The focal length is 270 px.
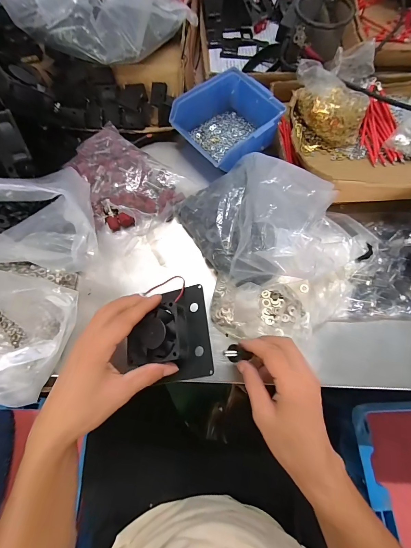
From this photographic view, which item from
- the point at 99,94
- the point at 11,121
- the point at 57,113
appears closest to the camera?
the point at 11,121

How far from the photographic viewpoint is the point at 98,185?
0.40 meters

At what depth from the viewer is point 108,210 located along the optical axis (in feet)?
1.27

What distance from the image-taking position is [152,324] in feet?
0.94

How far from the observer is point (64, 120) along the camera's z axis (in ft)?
1.35

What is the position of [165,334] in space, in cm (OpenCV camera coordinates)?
(-4.2, 6.3, 27.8)

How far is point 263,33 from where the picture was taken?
0.54 m

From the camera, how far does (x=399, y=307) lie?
33.5 centimetres

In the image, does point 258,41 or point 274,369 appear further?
point 258,41

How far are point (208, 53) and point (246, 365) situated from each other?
57.2 centimetres

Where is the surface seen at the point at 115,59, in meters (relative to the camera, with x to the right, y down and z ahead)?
(-0.135, -0.322, 0.403)

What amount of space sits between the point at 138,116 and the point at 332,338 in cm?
44.5

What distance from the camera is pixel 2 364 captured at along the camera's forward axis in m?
0.27

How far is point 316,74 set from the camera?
41.7 centimetres

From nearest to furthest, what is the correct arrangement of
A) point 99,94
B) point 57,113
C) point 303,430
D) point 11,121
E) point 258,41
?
point 303,430, point 11,121, point 57,113, point 99,94, point 258,41

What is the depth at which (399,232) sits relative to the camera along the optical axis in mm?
379

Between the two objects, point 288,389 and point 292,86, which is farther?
point 292,86

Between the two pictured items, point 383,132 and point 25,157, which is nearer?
point 25,157

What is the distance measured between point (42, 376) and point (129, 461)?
38.7 cm

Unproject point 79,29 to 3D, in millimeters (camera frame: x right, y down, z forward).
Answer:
(-181, -352, 386)

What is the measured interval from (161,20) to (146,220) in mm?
311

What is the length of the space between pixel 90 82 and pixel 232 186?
297 mm

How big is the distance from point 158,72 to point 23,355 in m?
0.45
